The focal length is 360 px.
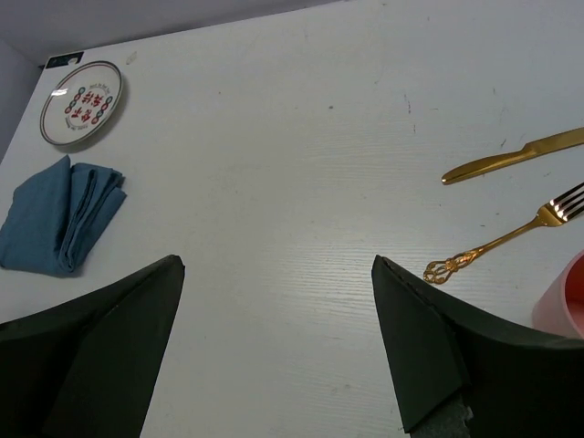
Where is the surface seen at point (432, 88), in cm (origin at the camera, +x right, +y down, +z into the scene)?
(19.2, -18.5, 48.5)

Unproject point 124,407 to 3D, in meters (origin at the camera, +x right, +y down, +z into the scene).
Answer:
(-0.047, 0.051, 0.099)

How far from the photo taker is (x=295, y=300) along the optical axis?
1.437 ft

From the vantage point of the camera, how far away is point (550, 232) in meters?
0.377

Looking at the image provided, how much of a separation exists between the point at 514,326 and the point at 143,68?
0.789 m

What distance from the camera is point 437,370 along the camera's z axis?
0.279 ft

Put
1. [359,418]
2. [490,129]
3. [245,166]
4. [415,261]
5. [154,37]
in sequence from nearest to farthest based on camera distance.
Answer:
[359,418], [415,261], [490,129], [245,166], [154,37]

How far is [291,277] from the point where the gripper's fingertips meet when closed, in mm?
305

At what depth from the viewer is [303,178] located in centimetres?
49.5

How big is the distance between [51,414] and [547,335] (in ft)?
0.333

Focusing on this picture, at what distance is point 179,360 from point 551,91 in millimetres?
575

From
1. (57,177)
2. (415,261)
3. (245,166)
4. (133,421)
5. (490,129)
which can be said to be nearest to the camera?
(133,421)

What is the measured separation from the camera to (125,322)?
0.098m

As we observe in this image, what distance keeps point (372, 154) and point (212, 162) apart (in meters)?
0.246

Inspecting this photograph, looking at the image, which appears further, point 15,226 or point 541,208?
point 15,226

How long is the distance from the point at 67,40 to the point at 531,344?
100.4 cm

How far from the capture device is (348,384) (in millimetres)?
388

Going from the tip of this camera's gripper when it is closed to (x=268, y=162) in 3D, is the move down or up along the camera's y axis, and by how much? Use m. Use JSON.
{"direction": "up", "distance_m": 0.107}

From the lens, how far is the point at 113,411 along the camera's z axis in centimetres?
9.3

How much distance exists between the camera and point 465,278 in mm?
388

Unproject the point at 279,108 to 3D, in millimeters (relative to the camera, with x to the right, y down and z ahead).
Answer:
(-20, -181, 556)

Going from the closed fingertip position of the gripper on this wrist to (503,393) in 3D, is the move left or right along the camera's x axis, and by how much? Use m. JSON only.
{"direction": "right", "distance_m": 0.042}

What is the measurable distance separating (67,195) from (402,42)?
591 mm

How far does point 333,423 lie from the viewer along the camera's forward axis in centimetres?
37.9

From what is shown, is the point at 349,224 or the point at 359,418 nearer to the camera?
the point at 359,418

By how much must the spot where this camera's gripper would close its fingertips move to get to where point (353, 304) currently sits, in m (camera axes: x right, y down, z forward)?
(0.077, 0.076, 0.266)

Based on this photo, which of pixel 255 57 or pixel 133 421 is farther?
pixel 255 57
